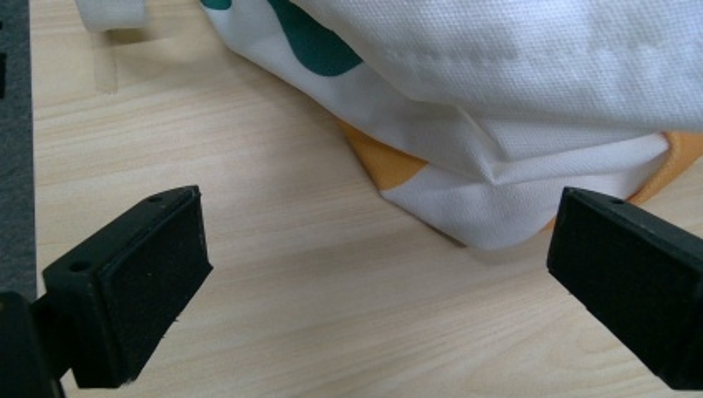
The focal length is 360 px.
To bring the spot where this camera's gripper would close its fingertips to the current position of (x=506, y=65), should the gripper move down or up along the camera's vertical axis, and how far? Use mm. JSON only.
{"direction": "up", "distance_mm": 33}

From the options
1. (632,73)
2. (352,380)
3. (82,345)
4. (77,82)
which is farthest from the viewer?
(77,82)

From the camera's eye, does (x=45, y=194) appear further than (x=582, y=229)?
Yes

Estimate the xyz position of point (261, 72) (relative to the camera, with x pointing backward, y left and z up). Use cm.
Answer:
(-17.3, 4.4, 6.1)

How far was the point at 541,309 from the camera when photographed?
154 mm

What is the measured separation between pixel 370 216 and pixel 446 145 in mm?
50

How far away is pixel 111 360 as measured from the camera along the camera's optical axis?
0.061 meters

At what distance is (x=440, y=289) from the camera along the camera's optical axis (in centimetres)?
15.3

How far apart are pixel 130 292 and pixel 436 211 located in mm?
117

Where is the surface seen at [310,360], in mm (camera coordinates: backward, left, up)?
(-142, 16, -64)

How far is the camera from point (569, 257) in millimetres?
88

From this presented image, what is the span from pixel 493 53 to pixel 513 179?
53 millimetres

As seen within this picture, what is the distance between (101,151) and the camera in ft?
0.515

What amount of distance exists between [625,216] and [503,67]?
42 millimetres

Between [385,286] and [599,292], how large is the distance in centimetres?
8.4

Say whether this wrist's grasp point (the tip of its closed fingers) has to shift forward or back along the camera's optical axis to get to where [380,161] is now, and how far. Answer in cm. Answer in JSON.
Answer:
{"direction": "forward", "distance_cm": 4.1}

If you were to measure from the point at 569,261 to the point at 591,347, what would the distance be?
0.093 metres

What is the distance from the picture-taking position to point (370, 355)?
144 mm

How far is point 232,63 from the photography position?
0.566ft

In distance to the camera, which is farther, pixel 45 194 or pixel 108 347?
pixel 45 194

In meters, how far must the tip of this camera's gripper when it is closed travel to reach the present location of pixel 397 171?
0.044

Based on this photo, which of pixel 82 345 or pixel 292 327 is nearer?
pixel 82 345

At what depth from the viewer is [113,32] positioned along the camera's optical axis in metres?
0.172

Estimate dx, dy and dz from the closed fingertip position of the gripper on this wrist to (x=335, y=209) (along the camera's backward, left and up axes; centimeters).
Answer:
(-4.7, 1.7, -0.3)

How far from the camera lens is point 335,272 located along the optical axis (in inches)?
5.96

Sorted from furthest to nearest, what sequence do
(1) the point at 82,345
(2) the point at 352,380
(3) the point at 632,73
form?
(2) the point at 352,380 → (3) the point at 632,73 → (1) the point at 82,345

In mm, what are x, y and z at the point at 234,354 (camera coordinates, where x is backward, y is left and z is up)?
(-140, 46, -61)
